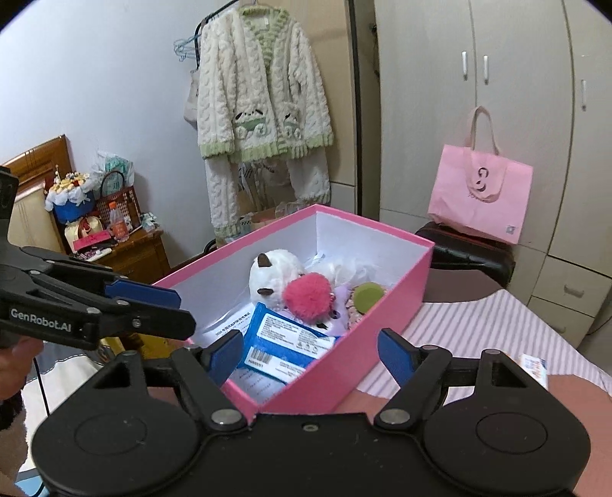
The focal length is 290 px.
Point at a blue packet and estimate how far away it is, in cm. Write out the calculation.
Pixel: (281, 347)
Edges: (270, 377), (296, 322)
Size in the image = √((296 - 270)² + (377 - 322)²) = 61 px
True size ≈ 6.8 cm
Depth = focal length × true size / size in the image = 290 × 6.8 / 61 = 32.3 cm
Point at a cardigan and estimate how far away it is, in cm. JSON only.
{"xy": [262, 102], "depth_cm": 90.0}
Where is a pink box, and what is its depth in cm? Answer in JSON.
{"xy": [213, 283], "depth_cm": 35.4}
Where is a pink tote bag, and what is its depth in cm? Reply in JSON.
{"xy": [481, 190], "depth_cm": 74.1}
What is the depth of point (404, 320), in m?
0.35
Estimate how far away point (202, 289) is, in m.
0.34
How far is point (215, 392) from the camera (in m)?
0.07
